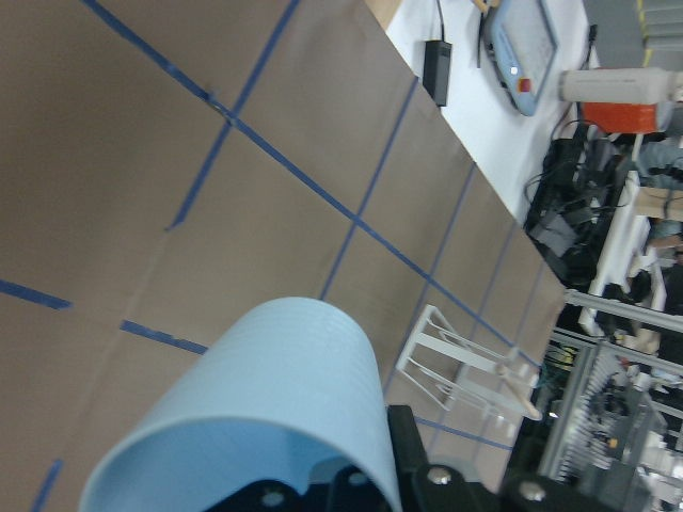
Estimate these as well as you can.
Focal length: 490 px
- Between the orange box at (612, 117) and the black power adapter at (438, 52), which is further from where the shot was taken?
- The orange box.
